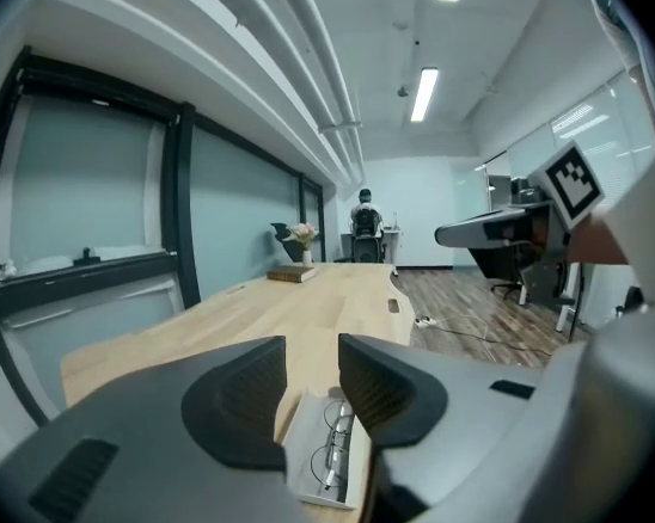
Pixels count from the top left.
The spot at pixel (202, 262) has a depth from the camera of 0.94 metres.
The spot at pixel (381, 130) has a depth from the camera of 3.33 metres.
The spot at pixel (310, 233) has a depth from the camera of 1.07 metres.
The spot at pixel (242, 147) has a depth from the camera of 1.15 metres.
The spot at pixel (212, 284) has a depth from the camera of 1.01 metres.
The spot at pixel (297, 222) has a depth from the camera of 2.23 metres.
